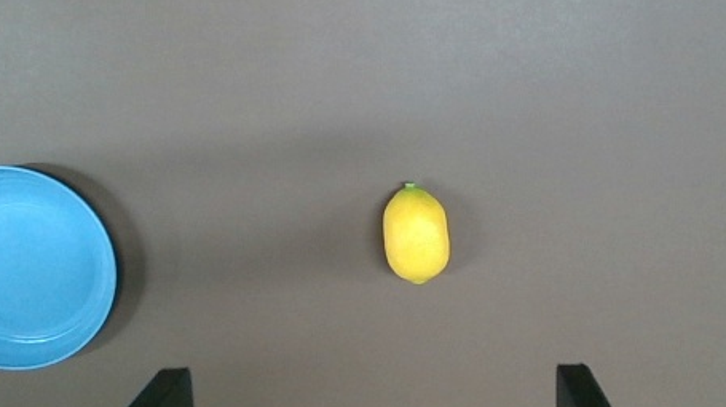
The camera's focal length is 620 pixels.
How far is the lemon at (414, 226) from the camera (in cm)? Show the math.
Real size ≈ 9.3 cm
Edges: (410, 182), (421, 284)
Apparent size = √((421 - 410)² + (284 - 182)²) = 103 px
Distance = focal length · real size / apparent size = 620 · 9.3 / 103 = 56.0 cm
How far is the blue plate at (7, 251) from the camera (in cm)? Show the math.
Real size ≈ 19.6 cm
Edges: (9, 166), (9, 367)
Apparent size = 367 - 166 = 201 px
Distance = focal length · real size / apparent size = 620 · 19.6 / 201 = 60.5 cm
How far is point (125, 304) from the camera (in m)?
0.606
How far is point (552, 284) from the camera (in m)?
0.615
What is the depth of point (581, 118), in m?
0.593
